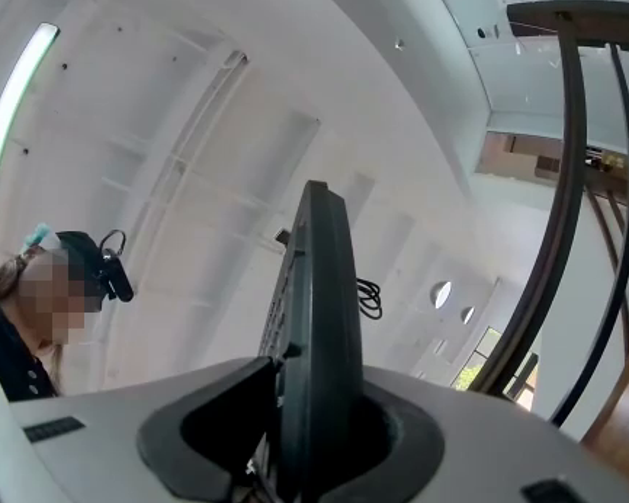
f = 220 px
**Question:** Range to pixel 192,253? I need it in m. A rough figure will do.
**Answer:** ~2.3 metres

**Question:** Range to pixel 145,194? I need it in m. A rough figure will do.
**Answer:** ~1.8 metres

**Question:** Range to pixel 275,217? I need it in m. A rough figure will do.
**Answer:** ~2.8 metres

**Question:** Range to pixel 161,122? I need it in m. A rough figure will do.
**Answer:** ~1.6 metres

**Question:** Range to pixel 189,266? I need it in m. A rough figure will do.
**Answer:** ~2.4 metres

**Question:** Range to pixel 283,149? I need it in m. A rough figure will do.
**Answer:** ~2.5 metres

**Question:** How far is pixel 145,191 from me, looking through this camera? I need it in m. A rough figure will do.
**Answer:** ~1.7 metres

